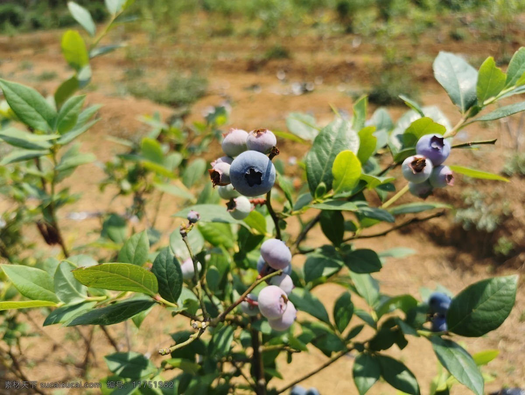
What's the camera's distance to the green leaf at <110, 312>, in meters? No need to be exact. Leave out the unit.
0.17
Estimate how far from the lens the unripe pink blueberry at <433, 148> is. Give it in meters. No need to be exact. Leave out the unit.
0.19
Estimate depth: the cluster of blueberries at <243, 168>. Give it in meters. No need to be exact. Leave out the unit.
0.15
